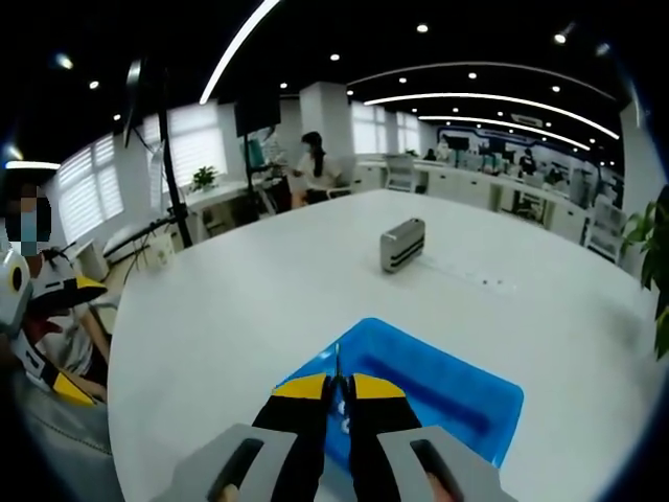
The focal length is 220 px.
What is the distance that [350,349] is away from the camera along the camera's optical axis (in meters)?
0.197

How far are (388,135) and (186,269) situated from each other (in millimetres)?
6028

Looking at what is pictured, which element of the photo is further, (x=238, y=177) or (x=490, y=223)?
(x=238, y=177)

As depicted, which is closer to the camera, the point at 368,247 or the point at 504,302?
the point at 504,302

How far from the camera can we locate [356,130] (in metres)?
4.567

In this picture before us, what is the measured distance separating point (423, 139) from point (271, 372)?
709.9 centimetres

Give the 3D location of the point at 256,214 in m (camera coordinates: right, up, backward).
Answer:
(-0.743, 0.503, -1.922)

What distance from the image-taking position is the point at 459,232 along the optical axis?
517 millimetres

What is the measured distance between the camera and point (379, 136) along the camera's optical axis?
4.906 metres

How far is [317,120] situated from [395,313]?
4174mm

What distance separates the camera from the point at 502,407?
11.9cm

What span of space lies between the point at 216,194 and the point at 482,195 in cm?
276.2

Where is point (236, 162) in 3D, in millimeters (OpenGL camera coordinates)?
(-1934, 2063, -3620)

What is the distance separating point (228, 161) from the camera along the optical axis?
3516mm

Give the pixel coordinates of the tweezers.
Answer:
[338, 364]

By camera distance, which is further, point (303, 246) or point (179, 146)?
point (179, 146)

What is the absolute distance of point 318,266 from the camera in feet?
1.359

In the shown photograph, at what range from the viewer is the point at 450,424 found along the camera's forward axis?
14.4cm
